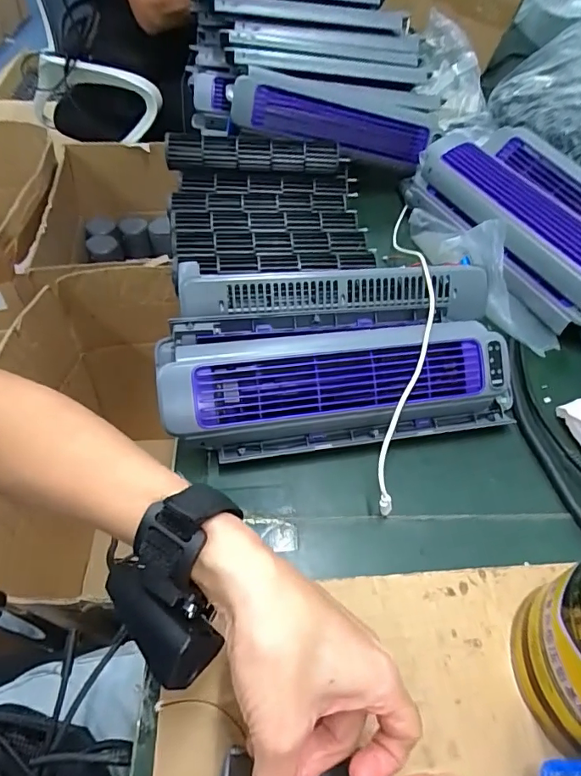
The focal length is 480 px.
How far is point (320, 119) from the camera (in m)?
0.611
